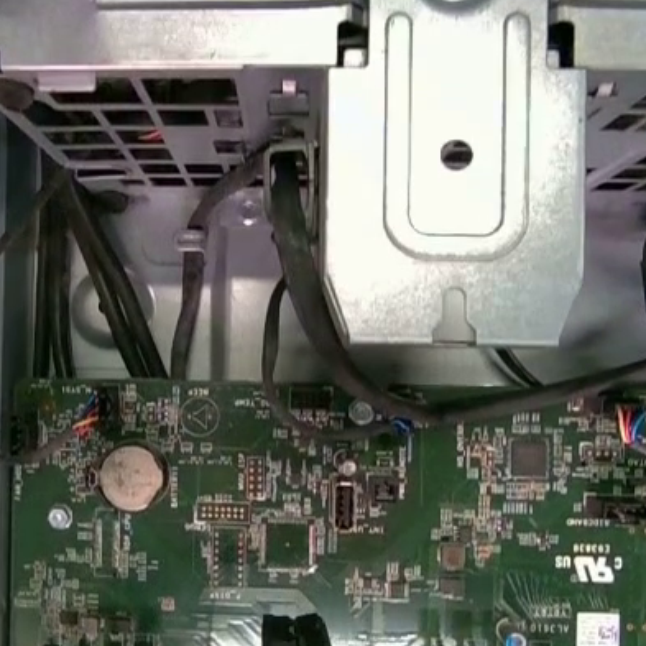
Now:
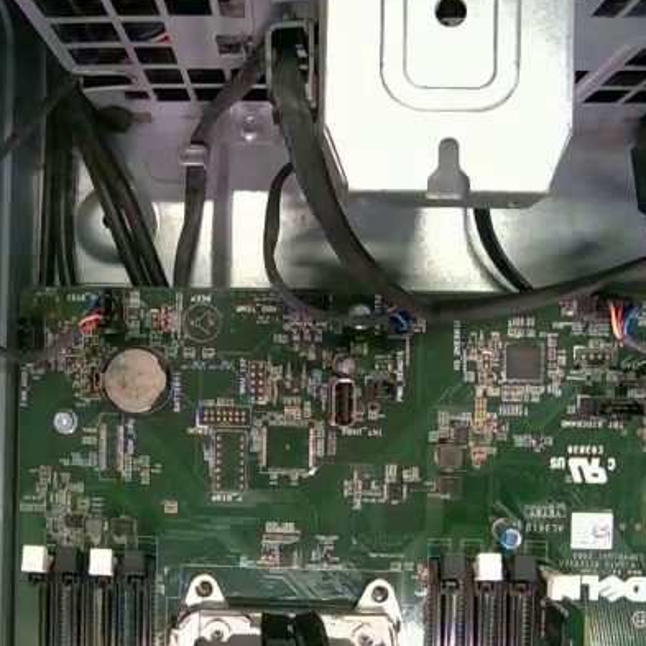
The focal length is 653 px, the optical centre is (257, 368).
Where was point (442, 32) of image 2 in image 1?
[448, 175]
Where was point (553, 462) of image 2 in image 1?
[558, 561]
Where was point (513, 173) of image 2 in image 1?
[522, 321]
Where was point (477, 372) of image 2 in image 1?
[481, 469]
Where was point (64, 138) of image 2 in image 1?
[59, 222]
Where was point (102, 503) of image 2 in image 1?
[98, 600]
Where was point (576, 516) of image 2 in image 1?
[581, 616]
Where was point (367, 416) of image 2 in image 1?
[368, 513]
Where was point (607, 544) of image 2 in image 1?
[614, 645]
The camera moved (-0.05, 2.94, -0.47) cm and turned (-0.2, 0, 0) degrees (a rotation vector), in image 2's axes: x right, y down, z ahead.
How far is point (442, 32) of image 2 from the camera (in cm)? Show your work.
In image 1: (448, 175)
Lens distortion: small
Corrected for the turn = (448, 175) rotated by (0.2, 0, 0) degrees = (448, 173)
Disparity in y = 173 - 32 = 141 px
Pixels from centre = 173 - 368 = -195 px
Depth = (focal length × move down - pixels from centre × move ahead) / disparity = (653 × 2.94 - (-195) × (-0.47)) / 141 = (1919.82 - 91.65) / 141 = 1828.17 / 141 = 13.0 cm
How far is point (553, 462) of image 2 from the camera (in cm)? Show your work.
In image 1: (558, 561)
Lens distortion: small
Corrected for the turn = (558, 561) rotated by (0.2, 0, 0) degrees = (558, 559)
Disparity in y = 559 - 462 = 97 px
Pixels from centre = 559 - 368 = 191 px
Depth = (focal length × move down - pixels from centre × move ahead) / disparity = (653 × 2.94 - 191 × (-0.47)) / 97 = (1919.82 - (-89.77)) / 97 = 2009.59 / 97 = 20.7 cm
